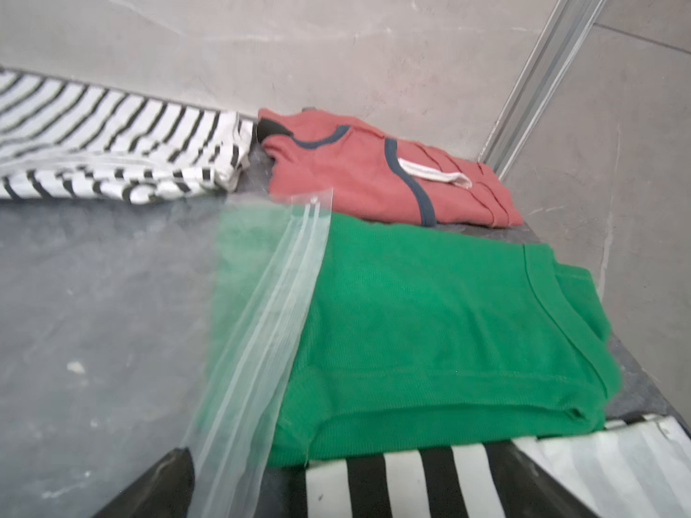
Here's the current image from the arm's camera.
1. In order to align with the wide-striped garment seen at (17, 136), should the arm translate left or right?
Left
2. how far forward must the claw go to be level with the wide-striped garment seen at (17, 136)
Use inches.
Approx. 8.1 inches
3. How far is the cloth seen at (328, 151) displaced sideways from the gripper fingers? Use inches.
Left: 1.2 inches
4. Give the along-axis distance from the fingertip plane to the cloth seen at (328, 151). Use inches.
Approx. 11.4 inches
5. If I want the jaws centered on the cloth seen at (328, 151) vertically in the wrist view, how far up or down do I go? Use inches.
Up: 2.1 inches
